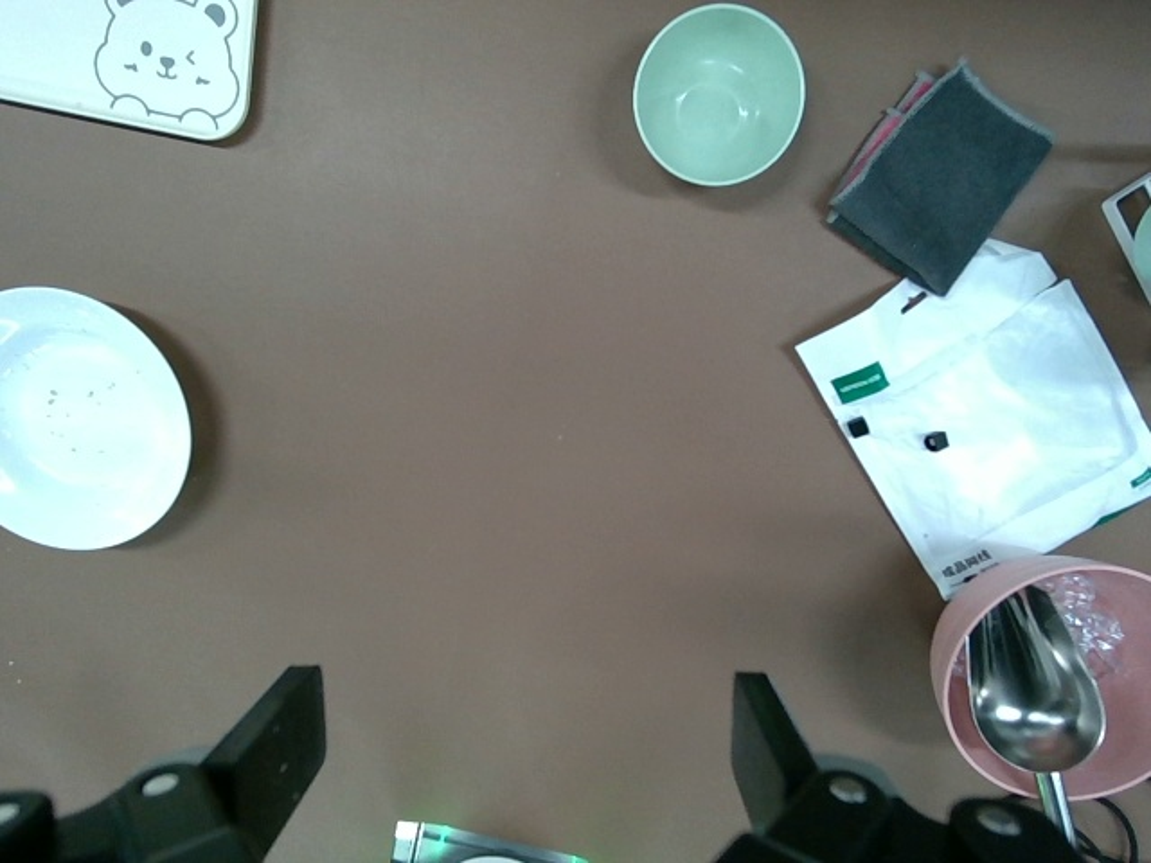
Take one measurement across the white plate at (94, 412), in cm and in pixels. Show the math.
Actual span ~ 21.0 cm
Opposite edges: (95, 301), (95, 547)
Span in the image = 547 - 301 = 246 px
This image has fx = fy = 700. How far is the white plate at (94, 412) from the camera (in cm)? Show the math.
Distance = focal length * actual span / span in the image = 700 * 21.0 / 246 = 59.8 cm
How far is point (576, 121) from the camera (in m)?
0.544
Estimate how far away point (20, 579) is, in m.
0.638
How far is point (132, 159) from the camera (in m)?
0.560
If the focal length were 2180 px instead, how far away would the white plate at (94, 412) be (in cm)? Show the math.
Distance = focal length * actual span / span in the image = 2180 * 21.0 / 246 = 186.1 cm
